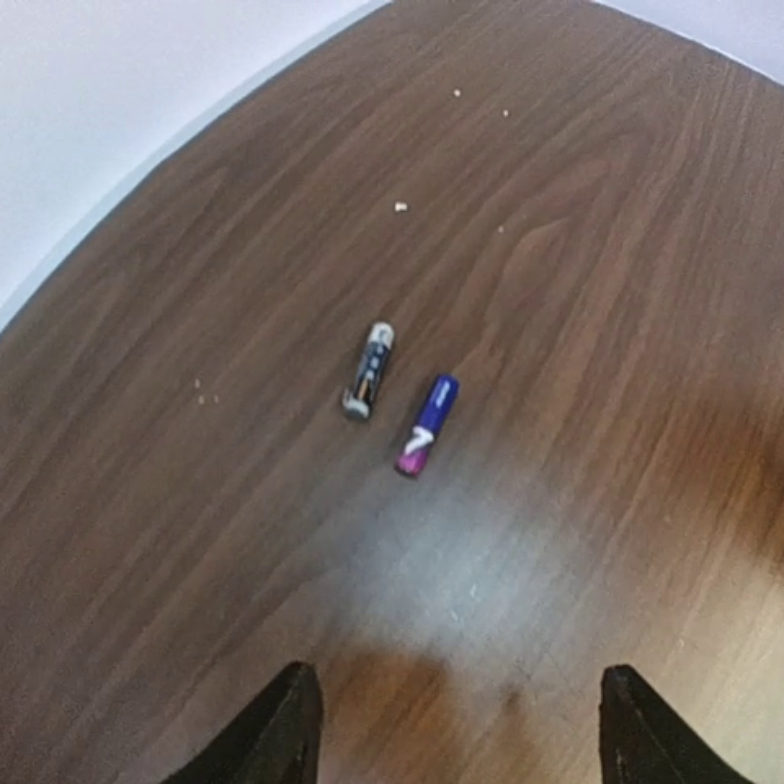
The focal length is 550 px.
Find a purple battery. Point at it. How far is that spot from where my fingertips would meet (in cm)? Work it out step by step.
Where the fingertips would meet: pixel (459, 693), depth: about 9.3 cm
Purple battery: pixel (412, 461), depth: about 21.1 cm
Ahead = object depth - fingertip depth = 21.1 - 9.3 = 11.8 cm
Right of the fingertips: about -1.7 cm
Down from the fingertips: about -3.3 cm
Straight-line distance = sqrt(ahead^2 + right^2 + down^2) = sqrt(11.8^2 + (-1.7)^2 + (-3.3)^2) = 12.4 cm
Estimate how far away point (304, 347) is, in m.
0.239
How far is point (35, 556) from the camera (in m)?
0.195
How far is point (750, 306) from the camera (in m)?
0.256
